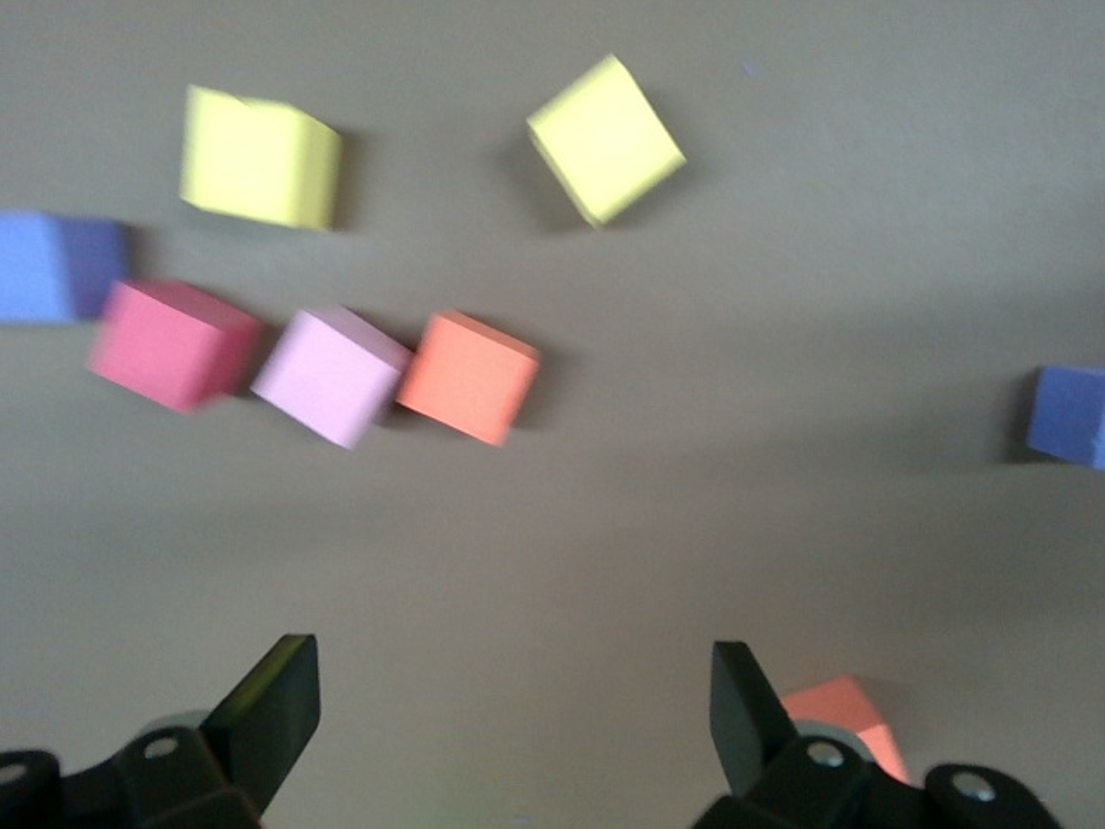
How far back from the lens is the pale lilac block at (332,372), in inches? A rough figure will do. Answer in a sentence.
The pale lilac block at (332,372) has a depth from the camera of 16 inches.

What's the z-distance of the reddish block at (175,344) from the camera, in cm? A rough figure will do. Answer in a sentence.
The reddish block at (175,344) is at a depth of 40 centimeters.

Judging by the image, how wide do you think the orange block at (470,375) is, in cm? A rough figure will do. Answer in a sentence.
Measured across, the orange block at (470,375) comes to 7 centimeters.

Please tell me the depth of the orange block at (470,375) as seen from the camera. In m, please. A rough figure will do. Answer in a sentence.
In camera coordinates, the orange block at (470,375) has a depth of 0.40 meters.

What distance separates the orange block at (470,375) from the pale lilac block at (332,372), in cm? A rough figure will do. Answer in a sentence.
From the orange block at (470,375) to the pale lilac block at (332,372) it is 8 centimeters.

